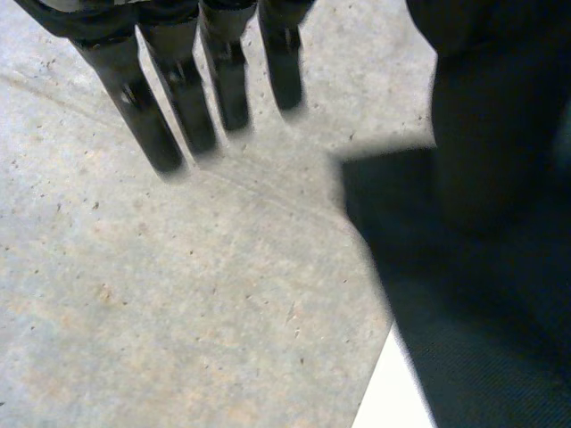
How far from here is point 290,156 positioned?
1.828ft

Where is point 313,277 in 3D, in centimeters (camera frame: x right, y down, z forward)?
(4.1, 9.1, 52.3)

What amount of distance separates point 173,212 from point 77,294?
0.187m

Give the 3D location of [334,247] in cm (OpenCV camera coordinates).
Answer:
(7.2, 4.6, 53.0)

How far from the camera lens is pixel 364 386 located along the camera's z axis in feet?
1.615

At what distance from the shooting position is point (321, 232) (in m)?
0.535

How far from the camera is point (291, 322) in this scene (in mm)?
511

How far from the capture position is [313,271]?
52.4cm

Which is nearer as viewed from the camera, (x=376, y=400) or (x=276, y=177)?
(x=376, y=400)

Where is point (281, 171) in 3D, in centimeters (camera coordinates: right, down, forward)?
(-0.8, -7.2, 55.3)

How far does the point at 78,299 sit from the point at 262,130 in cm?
38.2

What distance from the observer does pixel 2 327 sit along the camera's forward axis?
514 mm

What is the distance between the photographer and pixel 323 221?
1.764ft

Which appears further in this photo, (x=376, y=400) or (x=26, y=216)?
(x=26, y=216)

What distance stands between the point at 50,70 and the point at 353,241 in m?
0.583

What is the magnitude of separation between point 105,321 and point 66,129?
12.53 inches

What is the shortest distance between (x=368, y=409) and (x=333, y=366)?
69 millimetres

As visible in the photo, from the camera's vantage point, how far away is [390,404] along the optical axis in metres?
0.434

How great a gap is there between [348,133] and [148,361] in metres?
0.460

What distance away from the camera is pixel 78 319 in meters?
0.515

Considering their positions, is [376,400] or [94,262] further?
[94,262]
